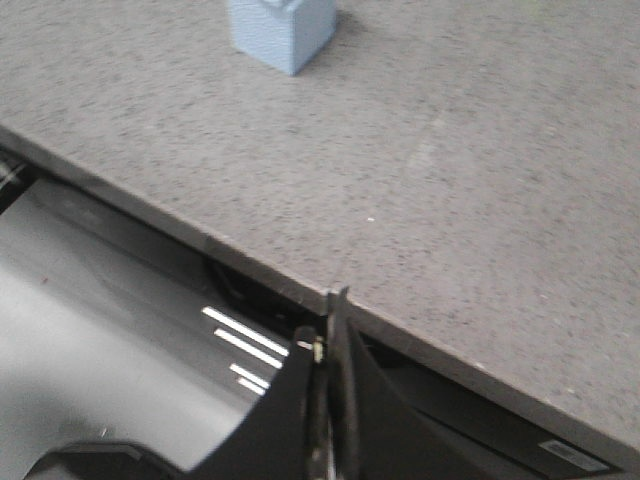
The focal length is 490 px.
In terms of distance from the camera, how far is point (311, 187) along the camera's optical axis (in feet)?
1.106

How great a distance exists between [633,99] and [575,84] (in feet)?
0.146

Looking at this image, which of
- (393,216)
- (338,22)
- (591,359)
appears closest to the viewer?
(591,359)

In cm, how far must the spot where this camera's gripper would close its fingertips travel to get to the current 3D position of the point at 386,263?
19.7

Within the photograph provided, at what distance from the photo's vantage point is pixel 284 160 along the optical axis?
13.72 inches

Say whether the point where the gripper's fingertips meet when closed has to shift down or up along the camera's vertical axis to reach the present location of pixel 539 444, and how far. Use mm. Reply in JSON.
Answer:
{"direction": "down", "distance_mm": 122}

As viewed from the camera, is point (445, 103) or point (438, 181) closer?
point (438, 181)

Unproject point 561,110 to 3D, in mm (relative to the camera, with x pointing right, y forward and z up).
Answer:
(186, 378, 90)

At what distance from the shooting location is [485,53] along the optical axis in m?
0.408

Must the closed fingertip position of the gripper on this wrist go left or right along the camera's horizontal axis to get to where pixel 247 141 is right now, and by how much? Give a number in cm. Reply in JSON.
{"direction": "left", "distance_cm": 5.3}

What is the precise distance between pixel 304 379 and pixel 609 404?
0.251 m

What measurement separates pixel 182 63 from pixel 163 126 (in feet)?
0.216

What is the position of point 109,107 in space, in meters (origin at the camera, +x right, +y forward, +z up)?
(-0.154, 0.370, 0.090)

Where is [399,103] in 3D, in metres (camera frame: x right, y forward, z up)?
(0.063, 0.379, 0.096)

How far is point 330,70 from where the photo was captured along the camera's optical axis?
39.4cm

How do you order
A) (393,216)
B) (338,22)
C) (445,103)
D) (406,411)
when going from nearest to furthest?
(406,411)
(393,216)
(445,103)
(338,22)

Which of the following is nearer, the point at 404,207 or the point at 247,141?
the point at 404,207

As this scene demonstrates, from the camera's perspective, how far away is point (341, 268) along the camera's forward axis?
307 millimetres

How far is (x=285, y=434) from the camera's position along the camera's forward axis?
0.072 m

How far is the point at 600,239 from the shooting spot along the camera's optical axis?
321 mm

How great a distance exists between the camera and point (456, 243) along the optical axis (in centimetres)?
31.8

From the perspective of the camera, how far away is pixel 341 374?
91 mm

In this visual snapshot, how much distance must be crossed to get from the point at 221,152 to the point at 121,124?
78 millimetres

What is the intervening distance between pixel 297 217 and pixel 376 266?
0.061 metres

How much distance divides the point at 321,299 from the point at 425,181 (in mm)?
112

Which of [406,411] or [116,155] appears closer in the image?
[406,411]

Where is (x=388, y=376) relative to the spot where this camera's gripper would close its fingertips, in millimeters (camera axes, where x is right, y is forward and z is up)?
(54, 279, -87)
